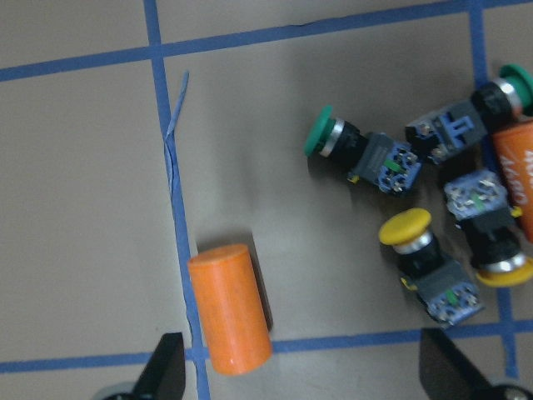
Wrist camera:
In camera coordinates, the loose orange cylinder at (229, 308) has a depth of 26.9cm.
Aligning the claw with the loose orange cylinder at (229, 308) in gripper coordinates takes 4.0cm to the left and 2.9cm down.
